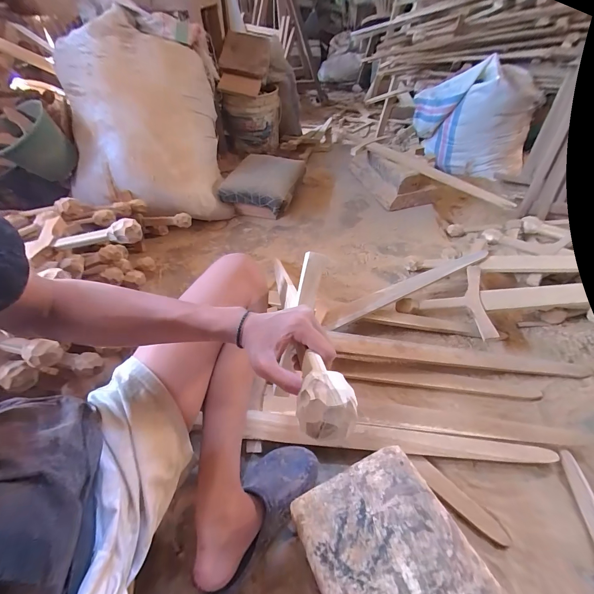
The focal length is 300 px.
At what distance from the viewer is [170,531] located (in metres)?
0.579

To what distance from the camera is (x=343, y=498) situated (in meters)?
0.472

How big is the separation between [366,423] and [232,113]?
168.6 centimetres

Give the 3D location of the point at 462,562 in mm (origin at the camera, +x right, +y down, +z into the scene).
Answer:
(229, 366, 411)

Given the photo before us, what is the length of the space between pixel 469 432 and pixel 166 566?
64.9cm

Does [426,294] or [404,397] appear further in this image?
[426,294]

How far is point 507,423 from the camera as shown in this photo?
651 millimetres

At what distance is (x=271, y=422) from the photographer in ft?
2.196

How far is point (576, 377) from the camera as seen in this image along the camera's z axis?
752 millimetres

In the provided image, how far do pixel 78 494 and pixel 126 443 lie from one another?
0.298 ft

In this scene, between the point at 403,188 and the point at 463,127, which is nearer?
the point at 403,188

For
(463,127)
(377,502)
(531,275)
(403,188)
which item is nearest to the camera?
(377,502)

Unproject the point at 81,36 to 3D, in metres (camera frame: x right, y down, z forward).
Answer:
(-0.827, -0.998, 1.145)

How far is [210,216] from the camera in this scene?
130.8 centimetres

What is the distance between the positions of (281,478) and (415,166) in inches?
49.76

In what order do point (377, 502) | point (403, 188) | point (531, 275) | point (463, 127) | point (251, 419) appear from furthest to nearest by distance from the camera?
point (463, 127) > point (403, 188) > point (531, 275) > point (251, 419) > point (377, 502)

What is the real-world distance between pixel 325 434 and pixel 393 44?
206.9 cm

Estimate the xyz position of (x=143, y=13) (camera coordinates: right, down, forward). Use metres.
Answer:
(-0.616, -1.141, 1.201)

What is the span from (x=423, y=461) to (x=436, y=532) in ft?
0.654

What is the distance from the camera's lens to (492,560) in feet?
1.732

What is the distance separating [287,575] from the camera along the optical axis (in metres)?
0.536

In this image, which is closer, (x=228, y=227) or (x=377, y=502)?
(x=377, y=502)

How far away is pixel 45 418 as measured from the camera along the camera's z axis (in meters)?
0.372
